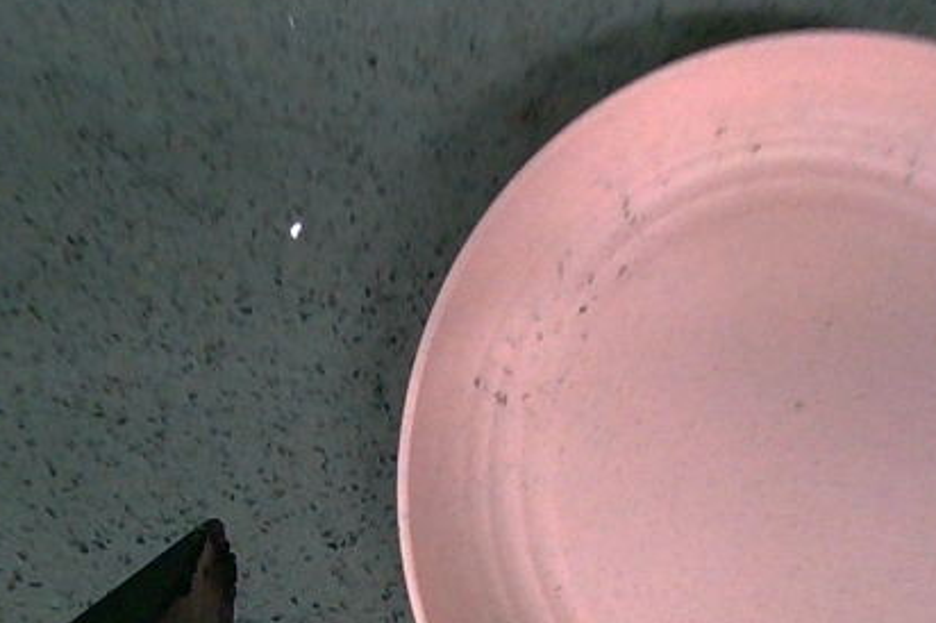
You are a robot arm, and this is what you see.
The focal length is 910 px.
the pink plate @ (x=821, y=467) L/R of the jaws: Right.
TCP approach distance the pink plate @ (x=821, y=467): 4.7 in.
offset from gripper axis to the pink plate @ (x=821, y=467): 2.8 in right; 3.0 in down.
